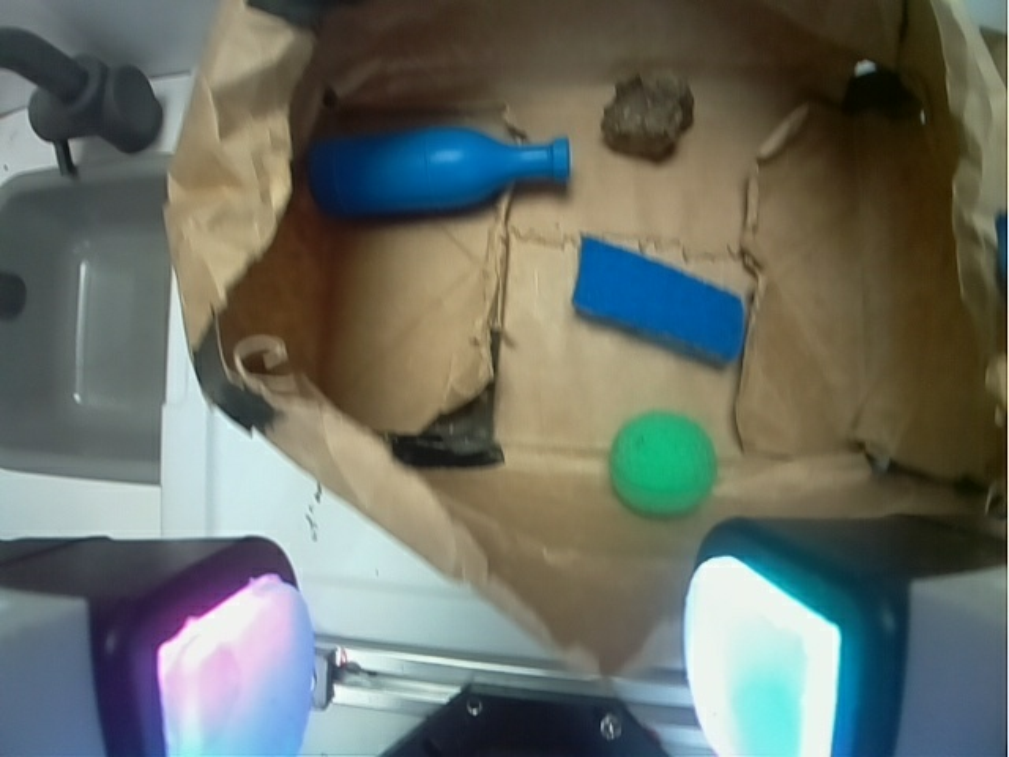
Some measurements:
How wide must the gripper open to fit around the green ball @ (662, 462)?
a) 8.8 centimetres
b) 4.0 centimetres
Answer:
b
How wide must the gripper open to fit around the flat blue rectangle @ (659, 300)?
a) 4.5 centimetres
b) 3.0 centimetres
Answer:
b
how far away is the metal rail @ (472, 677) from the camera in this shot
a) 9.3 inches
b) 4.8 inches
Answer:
a
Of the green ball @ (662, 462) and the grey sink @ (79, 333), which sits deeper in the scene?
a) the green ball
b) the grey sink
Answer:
b
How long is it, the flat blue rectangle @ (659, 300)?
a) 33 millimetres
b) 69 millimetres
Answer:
b
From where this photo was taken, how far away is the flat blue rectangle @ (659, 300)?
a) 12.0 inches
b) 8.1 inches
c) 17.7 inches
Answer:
b
